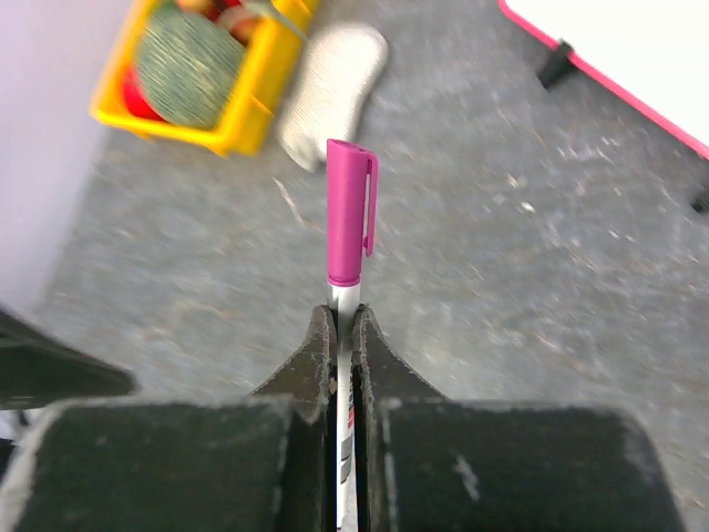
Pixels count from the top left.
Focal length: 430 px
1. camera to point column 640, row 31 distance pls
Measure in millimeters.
292
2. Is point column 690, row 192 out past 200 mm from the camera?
yep
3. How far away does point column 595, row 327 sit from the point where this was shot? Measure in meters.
0.305
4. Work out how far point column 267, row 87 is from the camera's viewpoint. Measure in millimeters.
465
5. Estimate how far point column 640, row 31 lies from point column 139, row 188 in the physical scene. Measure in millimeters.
556
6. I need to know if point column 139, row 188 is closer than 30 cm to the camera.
nope
